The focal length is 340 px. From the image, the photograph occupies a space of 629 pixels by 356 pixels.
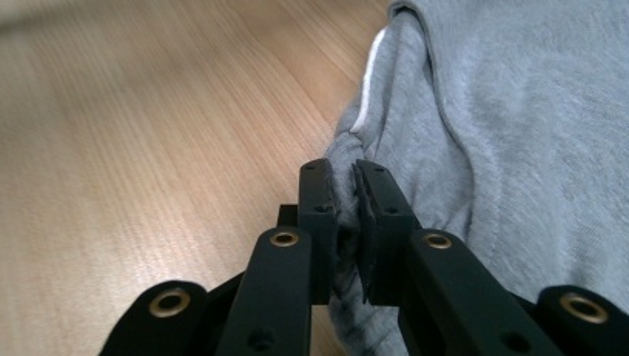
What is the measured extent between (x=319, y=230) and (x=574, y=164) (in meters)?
0.11

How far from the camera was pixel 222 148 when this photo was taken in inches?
5.21

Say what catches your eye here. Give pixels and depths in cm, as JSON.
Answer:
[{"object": "grey garment", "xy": [528, 114], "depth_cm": 13.6}]

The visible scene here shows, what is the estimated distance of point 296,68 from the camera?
154mm

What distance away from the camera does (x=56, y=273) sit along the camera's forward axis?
108 mm

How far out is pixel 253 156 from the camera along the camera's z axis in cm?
13.1

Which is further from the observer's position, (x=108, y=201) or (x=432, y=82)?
(x=432, y=82)

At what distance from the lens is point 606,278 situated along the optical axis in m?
0.10

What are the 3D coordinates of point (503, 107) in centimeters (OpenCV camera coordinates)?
(7.8, -2.9, 13.8)

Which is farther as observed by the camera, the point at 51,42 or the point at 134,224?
the point at 51,42

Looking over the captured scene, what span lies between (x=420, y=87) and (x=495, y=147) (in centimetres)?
4.0

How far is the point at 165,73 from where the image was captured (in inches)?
5.89

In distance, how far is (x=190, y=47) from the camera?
0.518ft

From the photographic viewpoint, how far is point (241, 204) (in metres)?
0.12

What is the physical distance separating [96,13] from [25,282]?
5.21 inches

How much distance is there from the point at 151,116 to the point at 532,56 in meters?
0.18

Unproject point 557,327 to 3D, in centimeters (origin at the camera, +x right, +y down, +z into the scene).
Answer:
(4.0, 2.5, 5.5)

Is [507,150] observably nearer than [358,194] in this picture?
No
